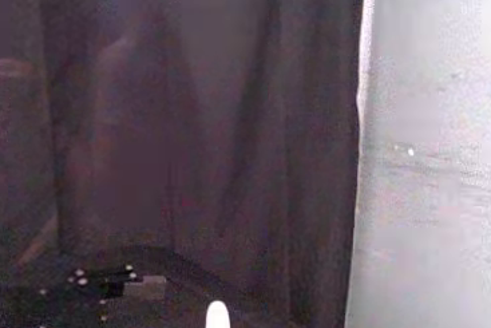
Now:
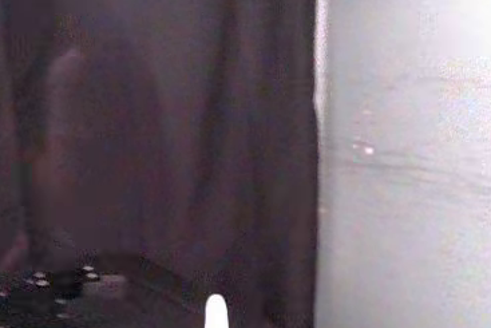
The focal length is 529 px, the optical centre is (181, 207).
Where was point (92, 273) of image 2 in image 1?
[133, 273]
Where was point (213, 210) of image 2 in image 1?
[246, 207]
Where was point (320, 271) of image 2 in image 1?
[352, 273]
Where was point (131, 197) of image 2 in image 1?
[163, 190]
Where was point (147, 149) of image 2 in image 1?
[182, 141]
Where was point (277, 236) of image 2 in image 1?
[310, 235]
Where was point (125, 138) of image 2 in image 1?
[160, 130]
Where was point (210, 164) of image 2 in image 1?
[245, 159]
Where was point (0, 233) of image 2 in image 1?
[31, 221]
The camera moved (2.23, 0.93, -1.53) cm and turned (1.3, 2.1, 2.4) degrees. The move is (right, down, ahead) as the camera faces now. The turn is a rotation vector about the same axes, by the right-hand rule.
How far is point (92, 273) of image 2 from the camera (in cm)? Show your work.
In image 1: (133, 273)
Lens distortion: small
Without the rotation = (133, 273) rotated by (-1.3, -2.1, -2.4) degrees = (116, 288)
Parallax in x = 116 − 92 = 24 px
Pixels from centre = 116 − 181 = -65 px
Depth = (focal length × move right − pixels from centre × move ahead) ÷ parallax = (529 × 2.23 − (-65) × (-1.53)) ÷ 24 = (1179.67 − 99.45) ÷ 24 = 1080.22 ÷ 24 = 45.0 cm
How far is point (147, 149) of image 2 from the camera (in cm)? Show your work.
In image 1: (182, 141)
Lens distortion: small
Without the rotation = (182, 141) rotated by (-1.3, -2.1, -2.4) degrees = (160, 154)
Parallax in x = 160 − 147 = 13 px
Pixels from centre = 160 − 181 = -21 px
Depth = (focal length × move right − pixels from centre × move ahead) ÷ parallax = (529 × 2.23 − (-21) × (-1.53)) ÷ 13 = (1179.67 − 32.13) ÷ 13 = 1147.54 ÷ 13 = 88.3 cm
